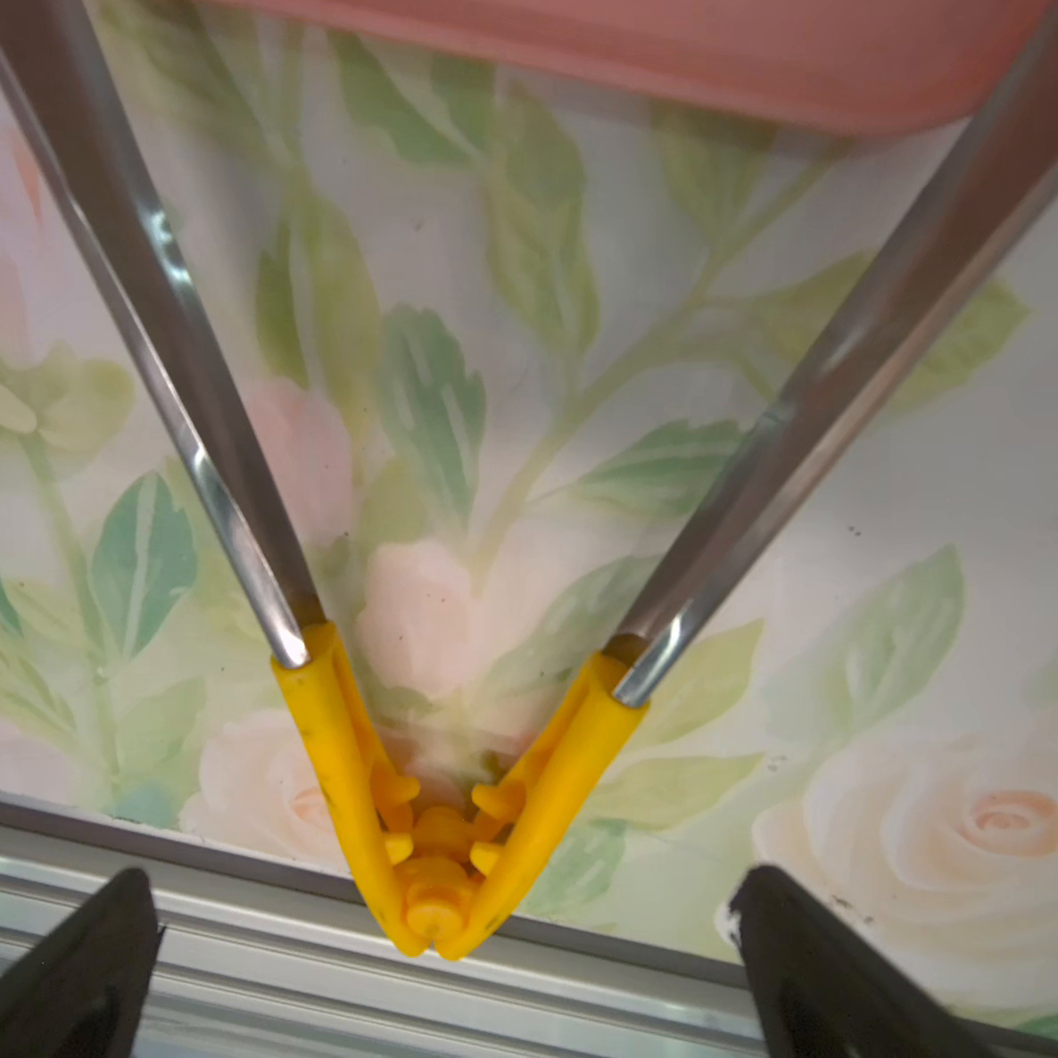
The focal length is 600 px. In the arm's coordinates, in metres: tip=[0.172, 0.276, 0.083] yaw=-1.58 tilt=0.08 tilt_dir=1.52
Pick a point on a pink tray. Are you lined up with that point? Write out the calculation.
Pink tray: pixel (840, 60)
Going straight down, the gripper lands at: (474, 631)
Offset right in the picture ~ 0.060 m
Offset up in the picture ~ 0.112 m
Picture right, in the arm's axes = (cos(yaw), sin(yaw)) = (cos(-1.58), sin(-1.58)) = (-0.009, -1.000)
Picture up, in the arm's axes = (-sin(yaw), cos(yaw)) = (1.000, -0.009)
Move = offset right * picture right + offset up * picture up = 0.060 * (-0.009, -1.000) + 0.112 * (1.000, -0.009) = (0.111, -0.061) m
New position = tip + move = (0.172, 0.276) + (0.111, -0.061) = (0.283, 0.215) m
Length of the move = sqrt(0.111**2 + (-0.061)**2) = 0.127 m
Lined up (within 0.02 m)? 0.127 >= 0.02, so no
